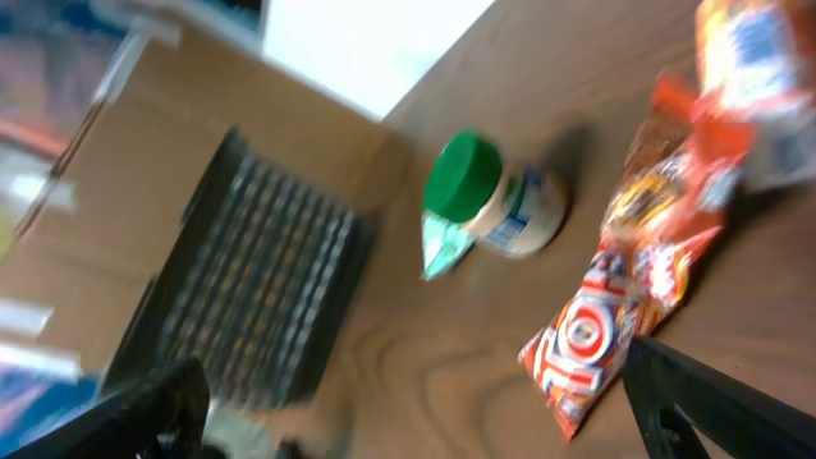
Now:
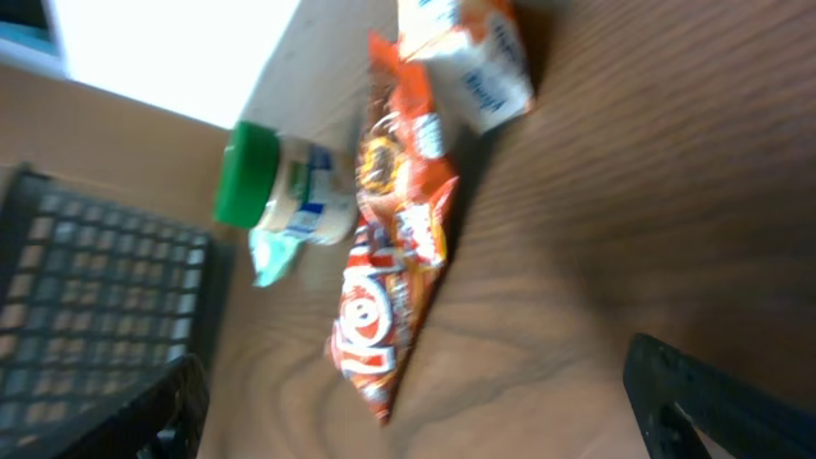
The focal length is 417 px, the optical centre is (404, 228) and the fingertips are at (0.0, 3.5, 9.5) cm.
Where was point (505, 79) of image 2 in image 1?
[811, 149]
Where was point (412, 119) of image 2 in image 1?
[707, 170]
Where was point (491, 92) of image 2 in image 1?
[793, 157]
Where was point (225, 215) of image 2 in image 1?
[441, 211]
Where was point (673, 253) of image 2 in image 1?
out of view
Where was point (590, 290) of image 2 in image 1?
out of view
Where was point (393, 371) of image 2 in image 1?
[596, 392]
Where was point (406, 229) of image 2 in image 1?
[644, 264]
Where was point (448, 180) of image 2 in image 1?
[710, 229]
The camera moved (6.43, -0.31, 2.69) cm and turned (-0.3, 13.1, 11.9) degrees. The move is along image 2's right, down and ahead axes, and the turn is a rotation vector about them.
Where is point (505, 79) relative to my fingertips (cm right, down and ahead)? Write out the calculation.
In image 1: (811, 149)
Lens distortion: small
Without the rotation = (811, 149) rotated by (0.3, -13.1, -11.9) degrees = (638, 99)
Parallax in x = 638 − 505 = 133 px
Pixels from centre = 638 − 404 = 234 px
Depth = (focal length × move right − pixels from centre × move ahead) / parallax = (417 × 6.43 − 234 × 2.69) / 133 = (2681.31 − 629.46) / 133 = 2051.85 / 133 = 15.4 cm
Right of the camera = (x − centre x) × depth / focal length = (505 − 404) × 15.4 / 417 = 3.7 cm
Down from the camera = (y − centre y) × depth / focal length = (79 − 228) × 15.4 / 417 = -5.5 cm
Offset = (right, down, depth) − fingertips = (3.7, -5.5, 15.4) − (0.0, 3.5, 9.5) = (3.7, -9.0, 5.9) cm
If I closed now, would that point be between the fingertips? no
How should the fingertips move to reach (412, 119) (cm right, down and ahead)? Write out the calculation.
In image 1: (707, 170)
Lens distortion: small
Without the rotation = (707, 170) rotated by (0.3, -13.1, -11.9) degrees = (565, 130)
Parallax in x = 565 − 412 = 153 px
Pixels from centre = 565 − 404 = 161 px
Depth = (focal length × move right − pixels from centre × move ahead) / parallax = (417 × 6.43 − 161 × 2.69) / 153 = (2681.31 − 433.09) / 153 = 2248.22 / 153 = 14.7 cm
Right of the camera = (x − centre x) × depth / focal length = (412 − 404) × 14.7 / 417 = 0.3 cm
Down from the camera = (y − centre y) × depth / focal length = (119 − 228) × 14.7 / 417 = -3.8 cm
Offset = (right, down, depth) − fingertips = (0.3, -3.8, 14.7) − (0.0, 3.5, 9.5) = (0.3, -7.3, 5.2) cm
If I closed now, would that point be between the fingertips? no
